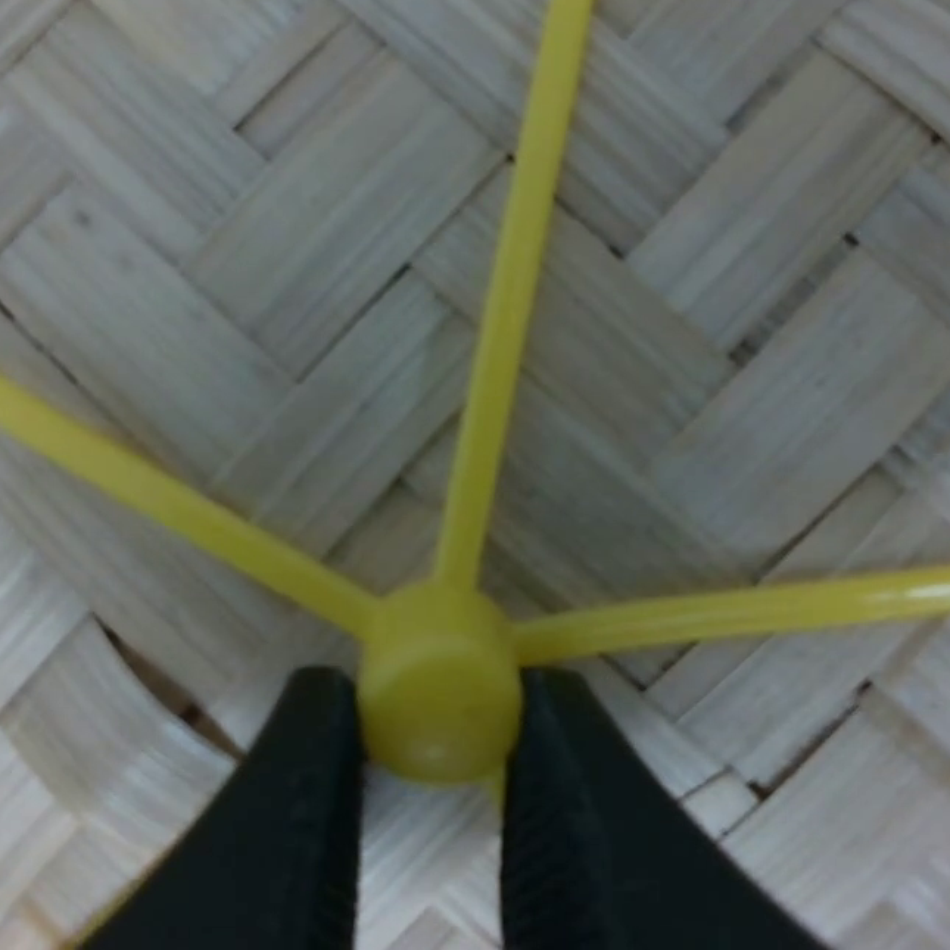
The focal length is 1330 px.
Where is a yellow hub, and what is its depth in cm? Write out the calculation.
Location: (442, 697)
Edges: (440, 583), (440, 782)
Size in the image = 782 − 583 = 199 px
Physical size ≈ 1.7 cm
Distance = focal length × physical size / size in the image = 1330 × 1.7 / 199 = 11.4 cm
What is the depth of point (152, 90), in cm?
11.9
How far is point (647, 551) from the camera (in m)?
0.112
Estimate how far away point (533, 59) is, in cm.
11.8
